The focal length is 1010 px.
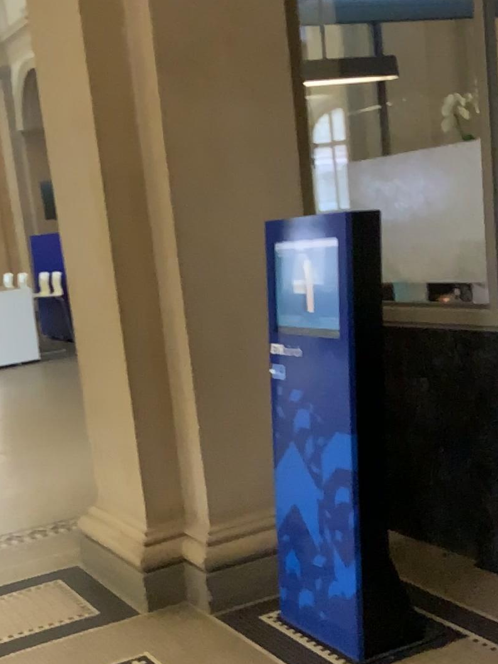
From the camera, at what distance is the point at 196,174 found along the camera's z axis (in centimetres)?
367

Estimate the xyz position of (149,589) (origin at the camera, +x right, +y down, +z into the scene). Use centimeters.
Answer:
(-38, 99, 379)

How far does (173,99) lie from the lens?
3605 mm

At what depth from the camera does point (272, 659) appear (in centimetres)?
324

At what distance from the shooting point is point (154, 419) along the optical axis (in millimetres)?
3801

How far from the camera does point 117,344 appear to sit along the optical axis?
378 centimetres

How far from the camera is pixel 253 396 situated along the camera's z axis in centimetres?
383

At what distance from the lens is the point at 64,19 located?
3.78m

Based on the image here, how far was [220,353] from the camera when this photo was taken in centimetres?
377

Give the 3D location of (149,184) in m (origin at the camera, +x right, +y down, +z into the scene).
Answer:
(-0.36, -0.53, 3.65)

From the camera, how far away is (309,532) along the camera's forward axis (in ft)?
10.6

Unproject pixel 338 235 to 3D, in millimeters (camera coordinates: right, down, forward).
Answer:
(268, -288, 3125)

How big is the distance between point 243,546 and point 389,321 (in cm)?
113
